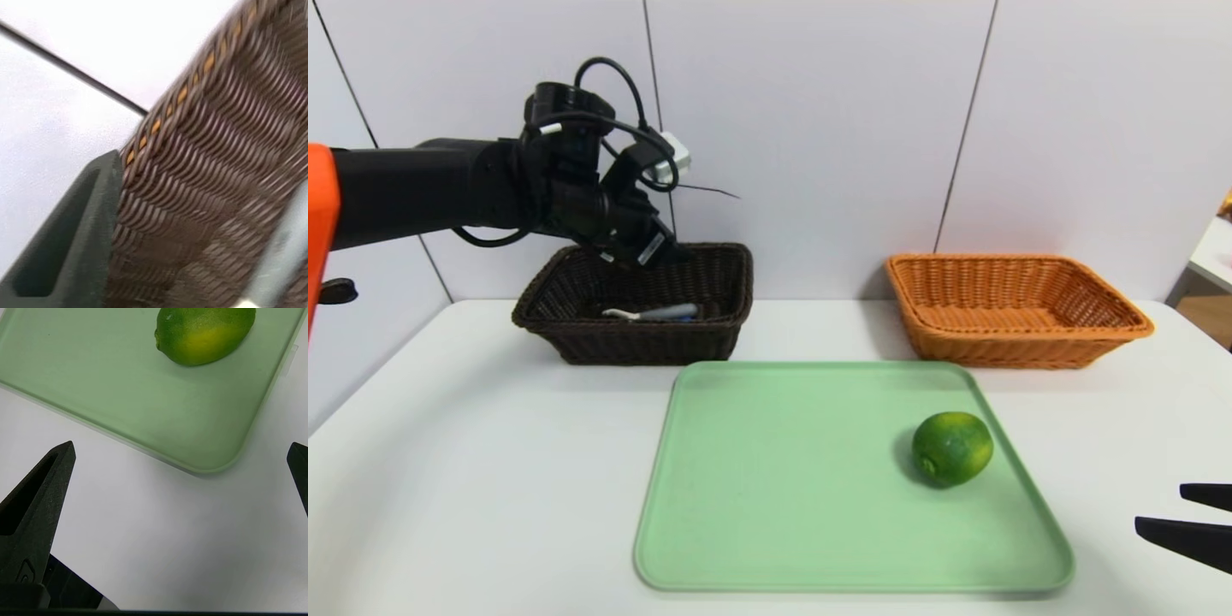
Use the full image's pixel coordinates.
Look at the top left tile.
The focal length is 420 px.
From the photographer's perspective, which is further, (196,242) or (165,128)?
(196,242)

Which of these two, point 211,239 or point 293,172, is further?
point 211,239

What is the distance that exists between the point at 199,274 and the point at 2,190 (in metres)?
0.143

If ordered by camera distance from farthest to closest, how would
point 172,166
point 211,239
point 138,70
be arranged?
1. point 211,239
2. point 172,166
3. point 138,70

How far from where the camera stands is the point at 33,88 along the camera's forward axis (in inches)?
7.73

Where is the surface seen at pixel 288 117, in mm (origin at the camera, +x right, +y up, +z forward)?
(88, 24, 267)

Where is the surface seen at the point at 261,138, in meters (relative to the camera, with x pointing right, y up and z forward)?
(0.070, 0.010, 0.266)

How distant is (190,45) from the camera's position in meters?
0.223

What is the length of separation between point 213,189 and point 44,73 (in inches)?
5.00

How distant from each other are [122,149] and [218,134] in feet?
0.187

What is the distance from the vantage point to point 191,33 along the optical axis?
22.0 cm

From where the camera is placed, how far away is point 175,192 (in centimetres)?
25.4

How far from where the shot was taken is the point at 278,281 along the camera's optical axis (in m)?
0.248

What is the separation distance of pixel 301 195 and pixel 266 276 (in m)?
0.056

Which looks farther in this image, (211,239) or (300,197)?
(211,239)

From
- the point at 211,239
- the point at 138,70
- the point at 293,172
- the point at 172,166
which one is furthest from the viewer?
the point at 211,239

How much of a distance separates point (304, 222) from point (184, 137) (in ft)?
0.297

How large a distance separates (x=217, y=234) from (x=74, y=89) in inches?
5.74

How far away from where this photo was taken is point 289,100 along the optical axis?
259 mm

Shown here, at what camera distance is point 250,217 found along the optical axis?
0.280 metres

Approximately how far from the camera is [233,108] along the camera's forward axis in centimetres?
24.0

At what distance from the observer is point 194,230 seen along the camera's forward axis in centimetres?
28.2

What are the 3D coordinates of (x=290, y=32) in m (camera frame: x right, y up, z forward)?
(0.073, 0.065, 0.222)
